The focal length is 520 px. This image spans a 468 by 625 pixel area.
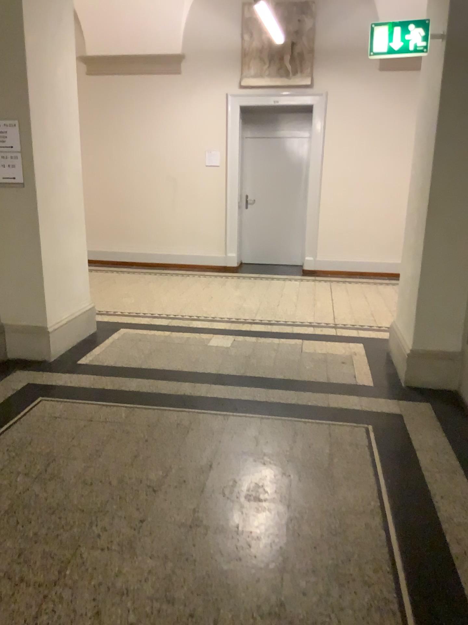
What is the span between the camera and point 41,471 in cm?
253

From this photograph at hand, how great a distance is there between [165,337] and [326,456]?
2252 mm

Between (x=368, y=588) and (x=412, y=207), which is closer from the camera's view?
(x=368, y=588)

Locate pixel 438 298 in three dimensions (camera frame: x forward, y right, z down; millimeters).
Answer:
(3461, 1377, -52)

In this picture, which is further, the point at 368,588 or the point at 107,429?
the point at 107,429

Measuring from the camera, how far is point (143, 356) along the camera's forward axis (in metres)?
4.12

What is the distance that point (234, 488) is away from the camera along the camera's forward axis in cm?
241

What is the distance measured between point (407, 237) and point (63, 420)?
2547mm

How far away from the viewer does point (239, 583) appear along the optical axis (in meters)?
1.85

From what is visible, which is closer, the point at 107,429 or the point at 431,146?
the point at 107,429

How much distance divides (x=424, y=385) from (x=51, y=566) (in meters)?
2.63

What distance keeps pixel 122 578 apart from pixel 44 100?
3.24m

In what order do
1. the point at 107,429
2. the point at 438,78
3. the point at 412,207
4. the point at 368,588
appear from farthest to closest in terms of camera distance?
the point at 412,207
the point at 438,78
the point at 107,429
the point at 368,588

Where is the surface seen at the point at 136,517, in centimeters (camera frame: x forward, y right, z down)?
(220, -41, 90)

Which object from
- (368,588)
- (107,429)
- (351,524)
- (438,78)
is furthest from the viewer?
(438,78)

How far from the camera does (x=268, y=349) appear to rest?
4.34 metres

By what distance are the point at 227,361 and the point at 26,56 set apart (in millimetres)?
2593

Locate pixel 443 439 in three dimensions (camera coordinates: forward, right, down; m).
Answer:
(2.88, 1.17, 0.74)

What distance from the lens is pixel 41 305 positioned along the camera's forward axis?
12.8 feet

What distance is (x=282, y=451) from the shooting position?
2730mm

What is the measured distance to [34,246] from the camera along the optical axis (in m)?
3.81

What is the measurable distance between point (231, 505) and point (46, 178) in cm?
278

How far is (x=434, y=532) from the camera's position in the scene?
7.01ft
